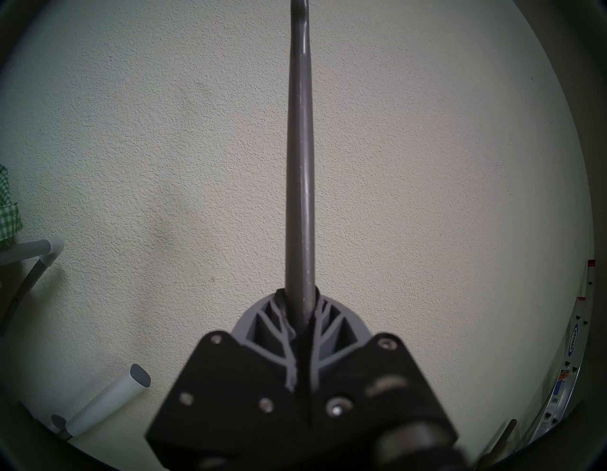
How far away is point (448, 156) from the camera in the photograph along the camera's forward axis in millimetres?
409

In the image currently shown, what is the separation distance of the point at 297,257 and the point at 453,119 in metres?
0.49

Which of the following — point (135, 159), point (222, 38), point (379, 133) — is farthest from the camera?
point (379, 133)

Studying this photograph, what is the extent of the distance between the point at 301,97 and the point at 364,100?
0.959ft

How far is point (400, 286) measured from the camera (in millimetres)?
374

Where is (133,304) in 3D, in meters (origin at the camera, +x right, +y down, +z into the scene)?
(-0.196, 0.087, 0.248)

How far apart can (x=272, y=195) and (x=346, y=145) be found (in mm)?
137

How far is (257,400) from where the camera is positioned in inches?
2.13

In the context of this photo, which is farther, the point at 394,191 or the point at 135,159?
the point at 394,191

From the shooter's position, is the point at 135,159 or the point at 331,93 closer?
the point at 135,159

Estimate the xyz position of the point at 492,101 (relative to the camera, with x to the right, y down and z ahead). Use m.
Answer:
(0.474, -0.318, 0.470)

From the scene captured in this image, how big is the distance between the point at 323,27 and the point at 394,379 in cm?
45.0

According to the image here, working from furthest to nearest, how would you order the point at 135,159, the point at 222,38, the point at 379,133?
the point at 379,133 > the point at 222,38 > the point at 135,159

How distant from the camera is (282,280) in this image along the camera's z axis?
1.019ft

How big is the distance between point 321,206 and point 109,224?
26.5cm

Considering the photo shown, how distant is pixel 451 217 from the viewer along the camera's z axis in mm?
413

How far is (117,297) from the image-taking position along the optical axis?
0.791ft

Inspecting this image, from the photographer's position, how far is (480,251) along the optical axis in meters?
0.45

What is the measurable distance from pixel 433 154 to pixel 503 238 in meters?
0.30

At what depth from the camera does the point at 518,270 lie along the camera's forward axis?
512 mm

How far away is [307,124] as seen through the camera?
111 millimetres

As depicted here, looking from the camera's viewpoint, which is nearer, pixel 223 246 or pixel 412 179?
pixel 223 246

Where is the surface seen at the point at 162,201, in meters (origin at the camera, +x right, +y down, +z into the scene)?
(-0.161, -0.034, 0.259)
